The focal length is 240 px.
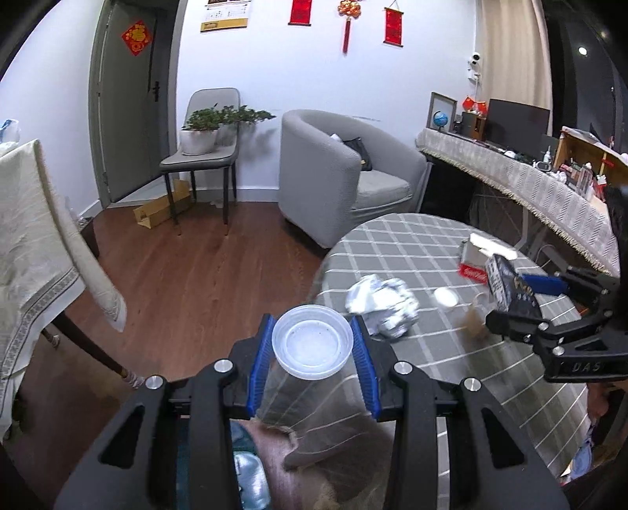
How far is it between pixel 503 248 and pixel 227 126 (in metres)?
1.470

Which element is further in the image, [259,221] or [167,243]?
[259,221]

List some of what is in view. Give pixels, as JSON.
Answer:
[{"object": "clear plastic cup", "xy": [313, 341]}]

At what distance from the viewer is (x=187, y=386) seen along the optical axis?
69 millimetres

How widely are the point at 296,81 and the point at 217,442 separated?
5.476 ft

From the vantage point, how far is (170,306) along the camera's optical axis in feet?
2.738

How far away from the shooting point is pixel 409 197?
1259mm

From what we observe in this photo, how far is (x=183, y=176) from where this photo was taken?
150.1 cm

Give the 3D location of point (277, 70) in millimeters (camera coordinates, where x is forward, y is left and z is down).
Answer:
(1165, 218, -1194)

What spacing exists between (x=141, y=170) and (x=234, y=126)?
142.0cm

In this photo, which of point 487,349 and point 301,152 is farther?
point 301,152

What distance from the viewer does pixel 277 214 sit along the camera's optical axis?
1547 mm

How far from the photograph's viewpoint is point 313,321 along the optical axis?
12.2cm

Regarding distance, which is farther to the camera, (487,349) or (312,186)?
(312,186)

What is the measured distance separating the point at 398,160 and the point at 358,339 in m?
1.373

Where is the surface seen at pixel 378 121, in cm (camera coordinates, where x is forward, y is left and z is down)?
(142.3, -46.0, -95.7)

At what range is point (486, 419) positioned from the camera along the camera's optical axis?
0.157 ft

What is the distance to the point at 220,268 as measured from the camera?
105.8 centimetres
